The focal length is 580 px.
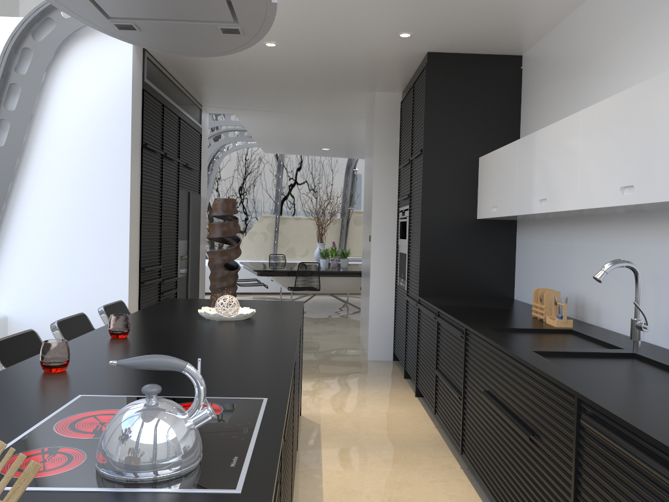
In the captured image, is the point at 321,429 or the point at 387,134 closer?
the point at 321,429

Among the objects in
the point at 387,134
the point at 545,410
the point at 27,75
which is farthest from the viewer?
the point at 387,134

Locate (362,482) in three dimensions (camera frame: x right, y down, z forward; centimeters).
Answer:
(16, 127, 319)

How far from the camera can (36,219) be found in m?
4.70

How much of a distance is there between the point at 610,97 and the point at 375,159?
3.66m

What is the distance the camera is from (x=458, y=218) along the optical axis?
4871mm

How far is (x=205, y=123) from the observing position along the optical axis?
24.3ft

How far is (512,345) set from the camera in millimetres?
2739

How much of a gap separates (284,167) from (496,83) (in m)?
8.14

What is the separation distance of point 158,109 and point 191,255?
1937 mm

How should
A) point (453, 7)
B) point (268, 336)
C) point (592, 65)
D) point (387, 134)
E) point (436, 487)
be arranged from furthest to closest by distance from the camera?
point (387, 134)
point (453, 7)
point (592, 65)
point (436, 487)
point (268, 336)

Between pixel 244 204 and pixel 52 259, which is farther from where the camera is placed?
pixel 244 204

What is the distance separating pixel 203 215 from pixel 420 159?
3457mm

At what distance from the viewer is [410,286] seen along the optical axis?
17.6ft

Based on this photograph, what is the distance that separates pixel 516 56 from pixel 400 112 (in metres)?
1.62

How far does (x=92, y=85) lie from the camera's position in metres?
4.67

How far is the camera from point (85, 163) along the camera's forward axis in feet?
15.4

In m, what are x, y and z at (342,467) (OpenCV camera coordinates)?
(0.04, 1.26, 3.39)

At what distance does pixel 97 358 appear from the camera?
223cm

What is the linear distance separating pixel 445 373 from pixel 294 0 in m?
2.67

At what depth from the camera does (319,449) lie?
12.0ft

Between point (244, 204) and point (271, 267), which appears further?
point (244, 204)

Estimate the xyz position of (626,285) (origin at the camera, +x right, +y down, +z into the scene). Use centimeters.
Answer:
(159, 19, 316)
